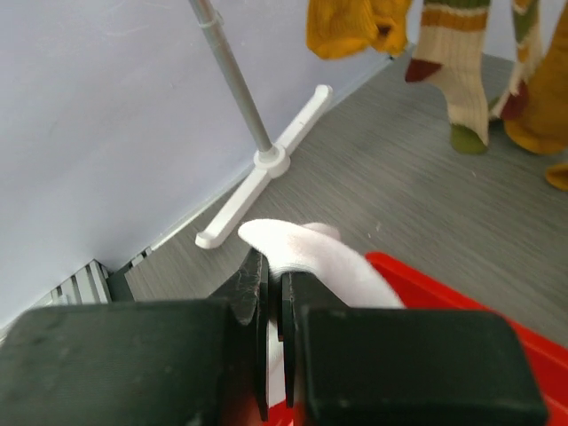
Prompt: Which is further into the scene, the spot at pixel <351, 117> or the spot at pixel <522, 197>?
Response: spot at pixel <351, 117>

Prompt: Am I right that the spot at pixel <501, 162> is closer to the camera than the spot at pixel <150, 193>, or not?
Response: yes

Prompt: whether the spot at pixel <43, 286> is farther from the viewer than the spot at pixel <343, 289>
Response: yes

